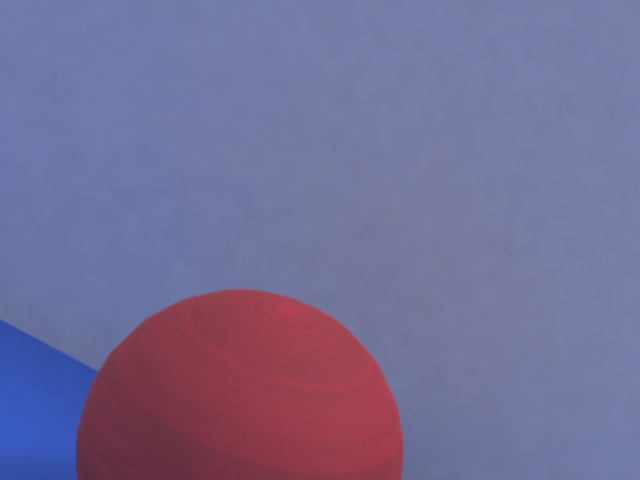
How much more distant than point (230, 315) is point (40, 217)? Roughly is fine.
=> 0.10 metres
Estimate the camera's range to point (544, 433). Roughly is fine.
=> 0.42 metres
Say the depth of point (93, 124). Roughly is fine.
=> 0.45 metres
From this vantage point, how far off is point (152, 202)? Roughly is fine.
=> 0.45 metres
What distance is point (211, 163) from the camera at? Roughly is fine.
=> 0.44 metres
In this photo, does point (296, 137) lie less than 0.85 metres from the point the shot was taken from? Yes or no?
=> yes
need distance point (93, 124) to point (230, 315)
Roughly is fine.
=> 0.11 metres
